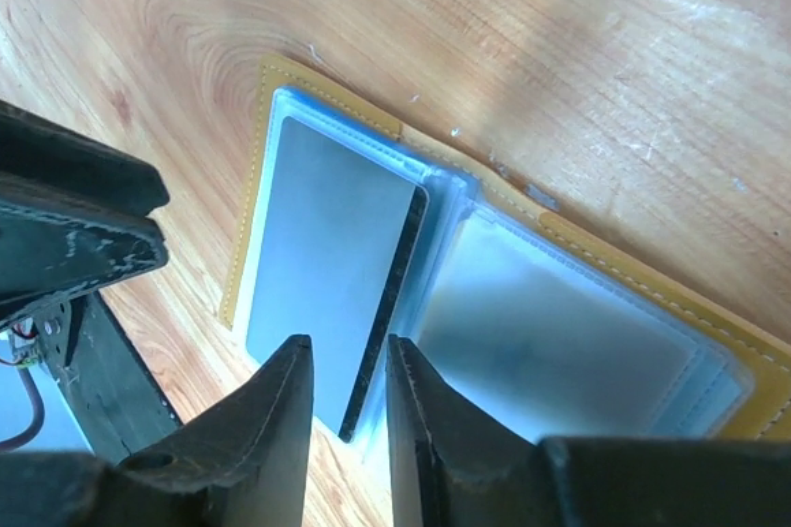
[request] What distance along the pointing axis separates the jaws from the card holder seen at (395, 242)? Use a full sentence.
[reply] Looking down the gripper's axis, the fingertips are behind the card holder seen at (395, 242) by 2.2 cm.
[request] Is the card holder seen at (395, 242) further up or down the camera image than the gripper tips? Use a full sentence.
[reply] In the camera image, the card holder seen at (395, 242) appears further up.
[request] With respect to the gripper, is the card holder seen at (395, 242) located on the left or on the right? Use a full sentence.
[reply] To reach the card holder seen at (395, 242), the hand has to go right.
